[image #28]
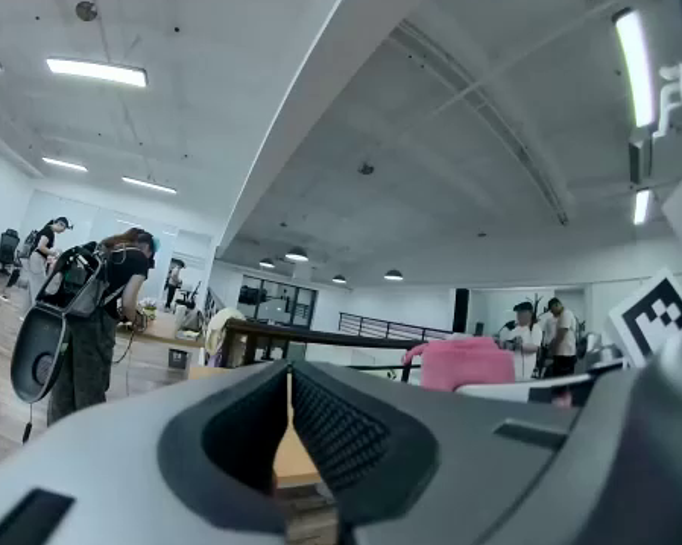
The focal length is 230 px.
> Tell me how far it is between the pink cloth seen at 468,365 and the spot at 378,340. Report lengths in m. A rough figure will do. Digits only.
1.7
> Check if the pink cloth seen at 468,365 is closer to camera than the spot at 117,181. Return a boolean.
True
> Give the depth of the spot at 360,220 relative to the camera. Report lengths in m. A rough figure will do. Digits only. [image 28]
5.2
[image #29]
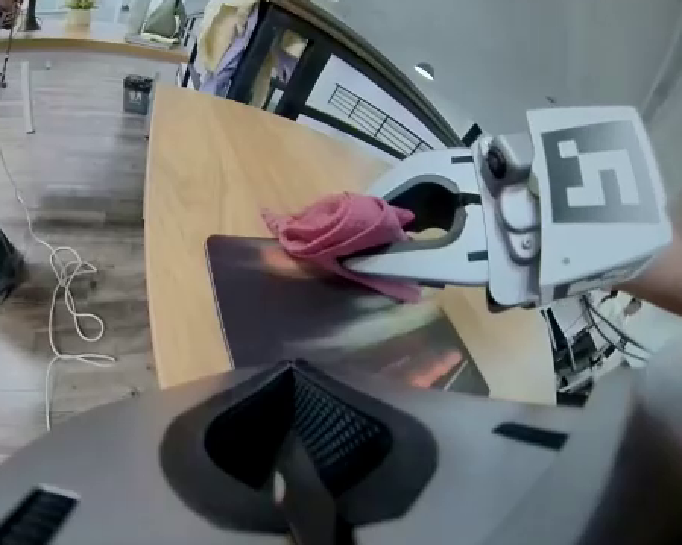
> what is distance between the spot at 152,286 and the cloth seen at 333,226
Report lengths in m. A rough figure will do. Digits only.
0.1
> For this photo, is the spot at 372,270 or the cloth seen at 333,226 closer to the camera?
cloth seen at 333,226
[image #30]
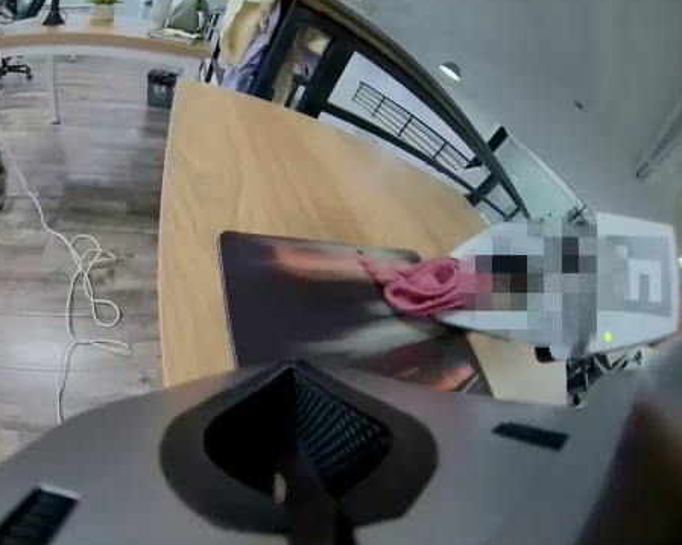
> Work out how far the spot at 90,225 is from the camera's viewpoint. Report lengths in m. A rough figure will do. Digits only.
0.6
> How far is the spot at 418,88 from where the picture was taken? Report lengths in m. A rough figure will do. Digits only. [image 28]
2.0
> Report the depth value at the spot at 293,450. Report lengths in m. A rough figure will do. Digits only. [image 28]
0.6
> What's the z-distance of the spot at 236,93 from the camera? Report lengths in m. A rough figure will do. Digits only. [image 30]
0.3
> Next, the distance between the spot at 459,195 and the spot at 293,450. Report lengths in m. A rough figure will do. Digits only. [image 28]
4.3
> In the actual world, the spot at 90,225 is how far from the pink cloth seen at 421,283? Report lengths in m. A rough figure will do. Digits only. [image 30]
1.2
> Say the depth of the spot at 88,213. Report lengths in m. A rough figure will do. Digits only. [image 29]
0.6
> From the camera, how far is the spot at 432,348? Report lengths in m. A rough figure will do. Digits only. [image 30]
0.2
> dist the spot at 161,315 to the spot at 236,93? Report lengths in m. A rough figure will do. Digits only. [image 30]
0.4
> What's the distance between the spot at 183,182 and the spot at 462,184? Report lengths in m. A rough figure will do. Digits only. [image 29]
0.2
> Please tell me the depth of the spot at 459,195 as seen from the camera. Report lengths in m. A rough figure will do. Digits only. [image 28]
3.8
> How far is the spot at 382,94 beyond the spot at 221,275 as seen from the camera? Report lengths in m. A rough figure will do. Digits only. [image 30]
4.9
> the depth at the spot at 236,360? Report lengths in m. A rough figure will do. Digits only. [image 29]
0.1
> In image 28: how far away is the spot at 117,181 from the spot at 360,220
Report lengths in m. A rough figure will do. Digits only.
6.0
